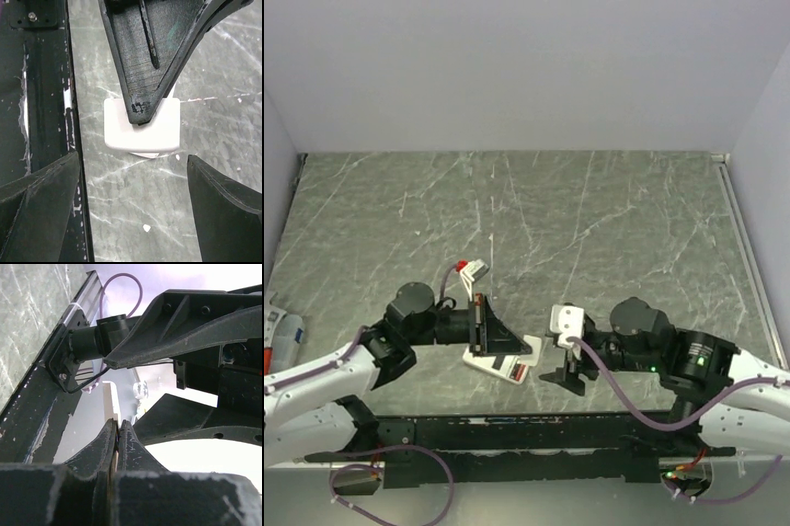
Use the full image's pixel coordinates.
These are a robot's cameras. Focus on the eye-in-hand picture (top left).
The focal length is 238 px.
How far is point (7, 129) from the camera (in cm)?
32.0
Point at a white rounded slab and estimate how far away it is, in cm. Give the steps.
Position in the image: (141, 131)
Opposite edges: (104, 126), (180, 125)
Size in pixels = √((180 − 104)² + (126 − 125)²) = 76 px
Actual size ≈ 4.8 cm
Distance from the camera = focal length × actual size ÷ size in pixels = 238 × 4.8 ÷ 76 = 15.0 cm
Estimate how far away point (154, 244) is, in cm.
31.3
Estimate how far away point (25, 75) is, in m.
0.343
